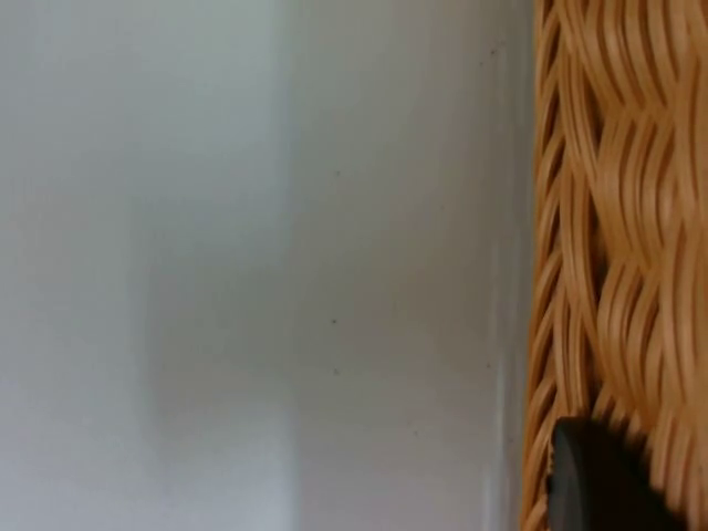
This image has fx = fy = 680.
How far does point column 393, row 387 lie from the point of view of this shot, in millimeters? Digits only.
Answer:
150
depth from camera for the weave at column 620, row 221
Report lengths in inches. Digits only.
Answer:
3.7
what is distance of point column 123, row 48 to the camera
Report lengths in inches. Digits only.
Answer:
4.8
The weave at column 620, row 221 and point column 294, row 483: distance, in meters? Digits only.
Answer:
0.086
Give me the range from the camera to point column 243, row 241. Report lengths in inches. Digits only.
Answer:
5.3
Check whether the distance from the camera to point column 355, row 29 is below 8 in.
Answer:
yes
